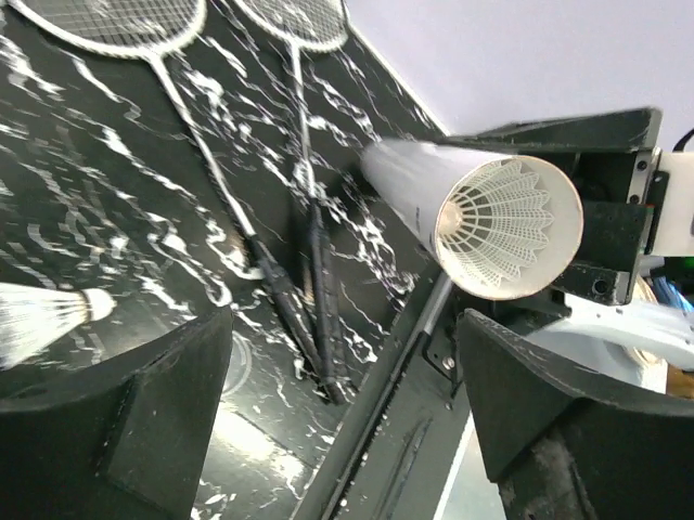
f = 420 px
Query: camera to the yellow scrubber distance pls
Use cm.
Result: No yellow scrubber in view, so I can't say.
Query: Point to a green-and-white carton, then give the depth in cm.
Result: I don't see a green-and-white carton.
Query: Locate the nested shuttlecock and estimate the distance from the camera (cm).
Result: <510, 222>, 21.4 centimeters
